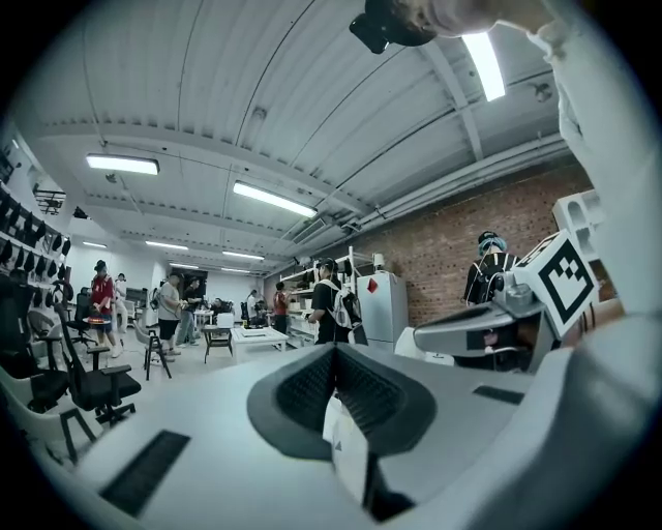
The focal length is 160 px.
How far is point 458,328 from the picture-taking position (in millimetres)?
118

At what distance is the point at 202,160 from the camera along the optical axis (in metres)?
1.447

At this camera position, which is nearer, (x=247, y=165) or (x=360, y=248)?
(x=247, y=165)

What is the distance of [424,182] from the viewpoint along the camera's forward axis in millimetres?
2030

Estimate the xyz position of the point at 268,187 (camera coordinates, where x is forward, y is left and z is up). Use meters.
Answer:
(2.150, 0.955, 1.192)

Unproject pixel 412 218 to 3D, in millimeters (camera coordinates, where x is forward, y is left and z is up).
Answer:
(2215, -1272, 727)

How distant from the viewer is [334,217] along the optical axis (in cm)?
298.4

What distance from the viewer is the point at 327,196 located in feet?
7.011

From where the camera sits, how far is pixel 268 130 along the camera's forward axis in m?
1.274

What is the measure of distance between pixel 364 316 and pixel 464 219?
183.7 centimetres

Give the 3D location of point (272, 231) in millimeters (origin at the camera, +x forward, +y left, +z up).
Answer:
(3479, 1365, 801)

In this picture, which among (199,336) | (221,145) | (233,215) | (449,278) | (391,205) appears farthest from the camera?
(199,336)

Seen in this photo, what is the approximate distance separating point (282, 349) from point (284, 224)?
258.5 cm

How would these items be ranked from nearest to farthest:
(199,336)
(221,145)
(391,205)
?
1. (221,145)
2. (391,205)
3. (199,336)

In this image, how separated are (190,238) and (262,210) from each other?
9.262 feet

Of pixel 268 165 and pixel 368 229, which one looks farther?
pixel 368 229

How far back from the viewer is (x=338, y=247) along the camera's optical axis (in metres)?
3.473

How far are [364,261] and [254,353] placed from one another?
2.048m

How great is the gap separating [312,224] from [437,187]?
83.00 inches

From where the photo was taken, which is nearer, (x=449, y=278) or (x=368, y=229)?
(x=449, y=278)

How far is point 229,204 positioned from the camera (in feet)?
8.016

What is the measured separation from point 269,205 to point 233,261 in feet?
10.679

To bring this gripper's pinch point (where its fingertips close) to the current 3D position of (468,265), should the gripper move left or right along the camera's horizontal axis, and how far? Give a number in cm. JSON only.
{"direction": "right", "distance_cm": 166.5}

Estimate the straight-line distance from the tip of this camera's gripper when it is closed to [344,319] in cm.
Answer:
137.1

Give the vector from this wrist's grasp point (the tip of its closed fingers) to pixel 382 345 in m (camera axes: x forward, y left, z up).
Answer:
(1.613, -0.619, -0.921)

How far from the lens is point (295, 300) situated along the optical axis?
414.8 cm

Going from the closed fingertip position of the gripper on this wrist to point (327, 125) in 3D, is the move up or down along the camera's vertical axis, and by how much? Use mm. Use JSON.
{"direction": "up", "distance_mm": 1490}
